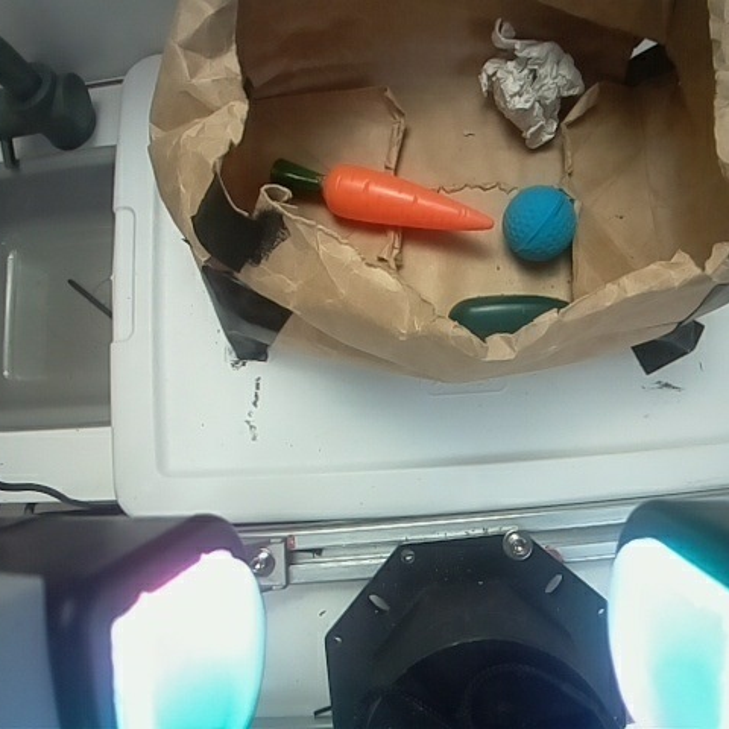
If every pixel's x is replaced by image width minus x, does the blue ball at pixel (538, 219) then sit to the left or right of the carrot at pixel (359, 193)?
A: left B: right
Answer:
A
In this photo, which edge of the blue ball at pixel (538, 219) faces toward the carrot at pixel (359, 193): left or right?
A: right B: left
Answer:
B
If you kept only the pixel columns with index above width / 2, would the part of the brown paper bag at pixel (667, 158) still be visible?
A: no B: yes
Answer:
B
